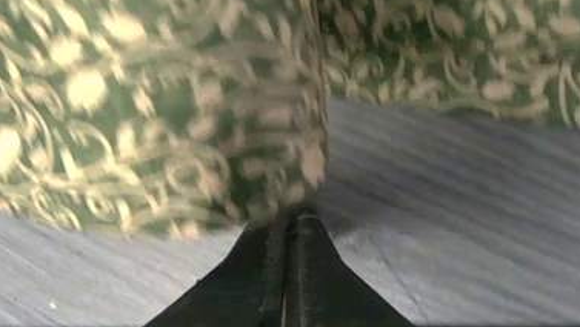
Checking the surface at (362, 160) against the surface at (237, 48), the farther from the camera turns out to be the surface at (362, 160).
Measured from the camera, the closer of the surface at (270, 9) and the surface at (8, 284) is the surface at (270, 9).
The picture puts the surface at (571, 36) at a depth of 0.10 metres.
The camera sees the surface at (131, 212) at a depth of 0.10 metres.
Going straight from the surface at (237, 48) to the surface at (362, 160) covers 0.06 metres.
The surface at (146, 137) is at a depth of 0.09 metres.
